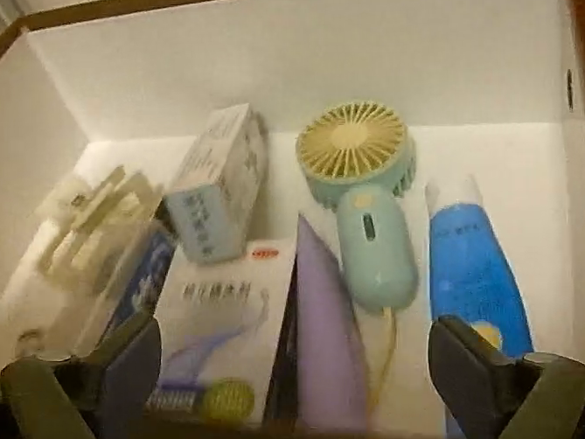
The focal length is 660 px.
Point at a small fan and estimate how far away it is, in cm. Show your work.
Pixel: (357, 143)
Endpoints: (300, 164), (411, 140)
Size in the image = sqrt((411 - 300)**2 + (164 - 140)**2) = 114 px
Physical size ~ 6.0 cm
Distance from the camera = focal length * physical size / size in the image = 660 * 6.0 / 114 = 34.7 cm
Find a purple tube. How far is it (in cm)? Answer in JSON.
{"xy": [332, 384], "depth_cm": 25.7}
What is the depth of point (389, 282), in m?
0.297
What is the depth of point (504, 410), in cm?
9.4
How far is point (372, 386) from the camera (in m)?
0.280
